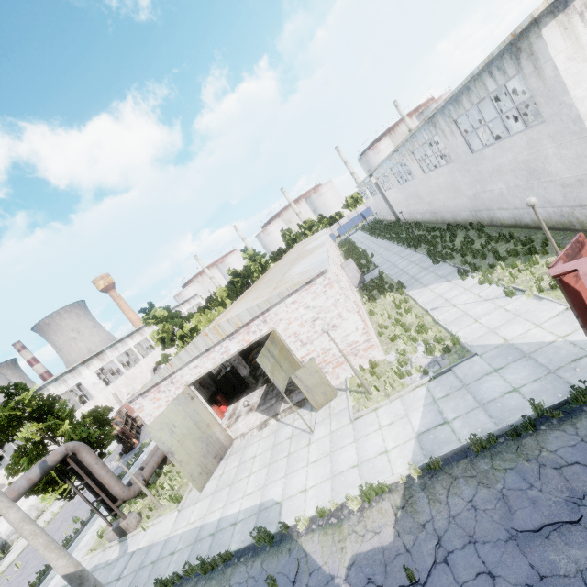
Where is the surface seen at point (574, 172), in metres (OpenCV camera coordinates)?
(10.54, -4.52, 11.01)

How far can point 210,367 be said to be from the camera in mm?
14578

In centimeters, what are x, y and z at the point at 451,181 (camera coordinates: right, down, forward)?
(1096, -778, 2033)

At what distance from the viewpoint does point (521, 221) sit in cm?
1586

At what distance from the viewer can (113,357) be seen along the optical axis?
41719mm

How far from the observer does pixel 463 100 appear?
14.2m

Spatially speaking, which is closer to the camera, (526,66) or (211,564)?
(211,564)

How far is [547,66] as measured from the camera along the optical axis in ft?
31.2

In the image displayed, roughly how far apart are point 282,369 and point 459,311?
8205 millimetres

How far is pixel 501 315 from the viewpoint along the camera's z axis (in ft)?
36.3

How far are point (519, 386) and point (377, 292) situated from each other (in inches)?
564

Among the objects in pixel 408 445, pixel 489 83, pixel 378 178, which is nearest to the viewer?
pixel 408 445

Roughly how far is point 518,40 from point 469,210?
1207 centimetres

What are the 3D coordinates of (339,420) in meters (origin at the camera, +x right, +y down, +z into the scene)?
(1.84, 5.03, 11.63)

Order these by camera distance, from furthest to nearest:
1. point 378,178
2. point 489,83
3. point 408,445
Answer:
1. point 378,178
2. point 489,83
3. point 408,445

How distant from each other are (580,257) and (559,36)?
25.2 ft

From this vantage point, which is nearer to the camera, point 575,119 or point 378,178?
point 575,119

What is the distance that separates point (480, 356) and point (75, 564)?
1478cm

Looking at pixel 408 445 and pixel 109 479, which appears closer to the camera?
pixel 408 445

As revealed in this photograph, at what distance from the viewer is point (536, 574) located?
16.0ft

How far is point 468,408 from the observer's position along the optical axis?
845cm

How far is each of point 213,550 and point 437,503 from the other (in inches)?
304

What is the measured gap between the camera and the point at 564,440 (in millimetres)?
6285
